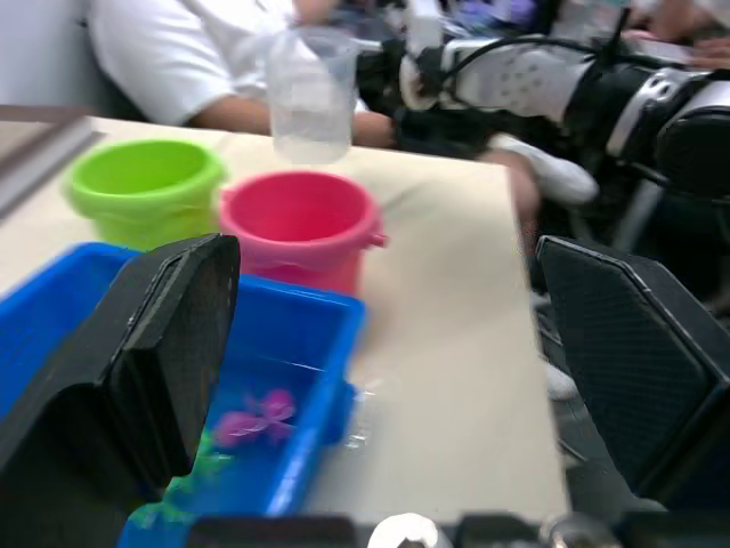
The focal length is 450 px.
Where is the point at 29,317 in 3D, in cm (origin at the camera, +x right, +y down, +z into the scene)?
(-18.6, 2.6, 24.9)

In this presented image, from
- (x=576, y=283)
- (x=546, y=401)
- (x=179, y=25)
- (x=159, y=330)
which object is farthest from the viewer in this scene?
(x=179, y=25)

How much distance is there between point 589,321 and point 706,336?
0.021 m

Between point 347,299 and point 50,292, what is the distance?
0.174 meters

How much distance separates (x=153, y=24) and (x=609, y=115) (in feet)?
2.361

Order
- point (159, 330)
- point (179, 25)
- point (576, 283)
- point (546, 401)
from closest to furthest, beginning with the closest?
point (159, 330), point (576, 283), point (546, 401), point (179, 25)

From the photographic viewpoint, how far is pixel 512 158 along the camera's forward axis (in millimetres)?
849

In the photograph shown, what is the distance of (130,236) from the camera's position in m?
0.320

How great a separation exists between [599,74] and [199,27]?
0.693 metres

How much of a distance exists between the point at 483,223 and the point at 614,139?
15.3cm

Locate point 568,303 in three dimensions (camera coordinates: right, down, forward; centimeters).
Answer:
(4.1, 0.6, 8.7)

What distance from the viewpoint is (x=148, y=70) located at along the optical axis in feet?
2.417

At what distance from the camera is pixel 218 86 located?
2.518 feet

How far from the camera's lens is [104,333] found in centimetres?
5.8

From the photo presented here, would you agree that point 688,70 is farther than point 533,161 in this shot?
No

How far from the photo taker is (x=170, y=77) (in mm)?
736

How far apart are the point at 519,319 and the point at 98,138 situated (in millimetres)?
570

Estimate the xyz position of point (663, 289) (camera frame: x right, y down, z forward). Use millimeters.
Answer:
(46, 3, 67)

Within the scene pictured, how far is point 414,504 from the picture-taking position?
0.773ft

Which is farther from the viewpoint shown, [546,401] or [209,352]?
[546,401]

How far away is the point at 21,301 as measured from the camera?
24.3cm

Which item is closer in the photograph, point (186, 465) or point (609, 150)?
point (186, 465)

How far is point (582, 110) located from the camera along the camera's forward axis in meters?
0.333
